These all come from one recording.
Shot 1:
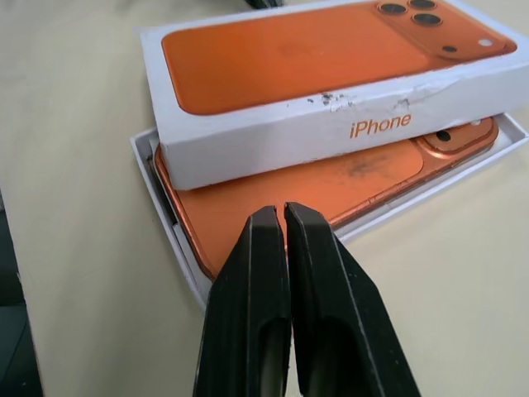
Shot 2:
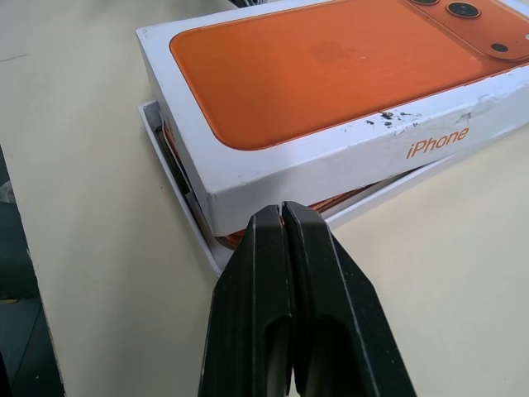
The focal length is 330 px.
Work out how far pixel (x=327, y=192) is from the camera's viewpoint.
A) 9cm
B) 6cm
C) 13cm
C)

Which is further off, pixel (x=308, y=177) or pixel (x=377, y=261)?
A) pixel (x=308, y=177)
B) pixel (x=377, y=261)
B)

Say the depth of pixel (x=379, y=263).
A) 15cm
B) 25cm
A)

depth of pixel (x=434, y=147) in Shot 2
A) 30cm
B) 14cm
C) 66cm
B)

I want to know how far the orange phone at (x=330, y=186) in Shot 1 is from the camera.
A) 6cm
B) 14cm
B)

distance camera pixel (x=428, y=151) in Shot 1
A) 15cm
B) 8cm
A)

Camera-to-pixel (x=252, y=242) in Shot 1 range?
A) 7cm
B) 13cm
A)

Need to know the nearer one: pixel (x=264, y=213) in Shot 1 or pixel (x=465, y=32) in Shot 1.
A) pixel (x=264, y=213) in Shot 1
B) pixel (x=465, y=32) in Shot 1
A)

